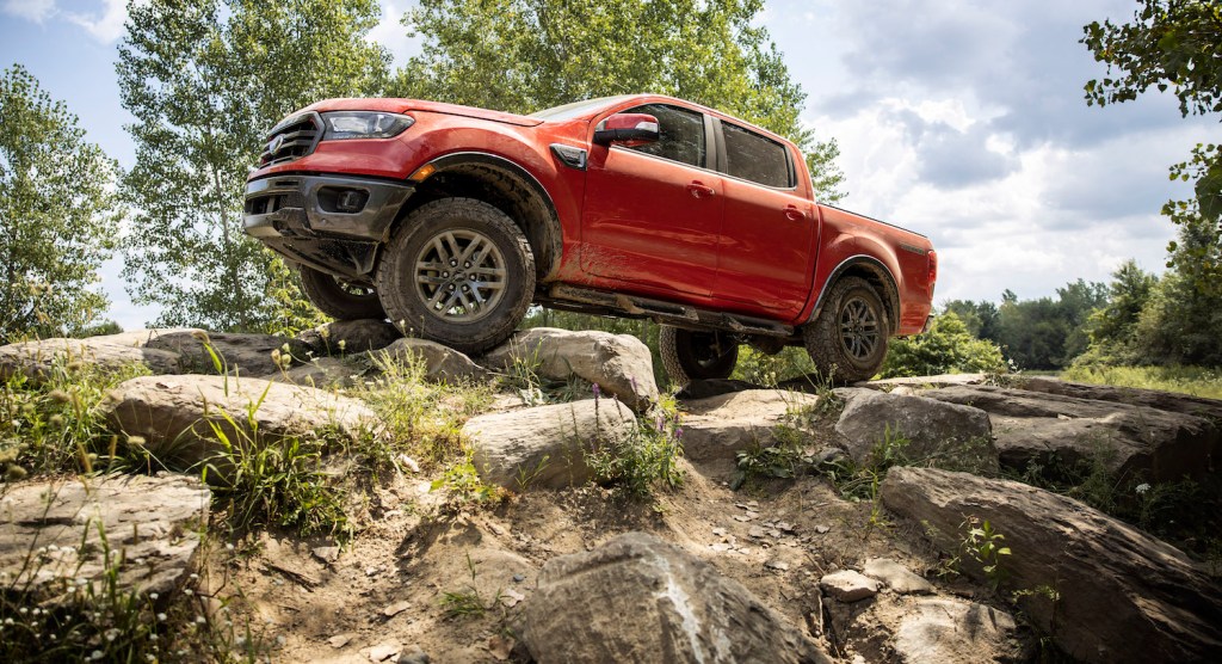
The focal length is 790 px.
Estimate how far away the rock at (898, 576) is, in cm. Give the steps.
Edges: (867, 559), (929, 594)
True span ≈ 33.8 cm
Span in the image = √((929 - 867)² + (594 - 559)²) = 71 px
Depth = focal length × true span / span in the image = 790 × 33.8 / 71 = 376.1 cm
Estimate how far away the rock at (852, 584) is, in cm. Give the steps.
Edges: (818, 584), (878, 584)
True span ≈ 27.9 cm
Span in the image = 878 - 818 = 60 px
Depth = focal length × true span / span in the image = 790 × 27.9 / 60 = 367.4 cm
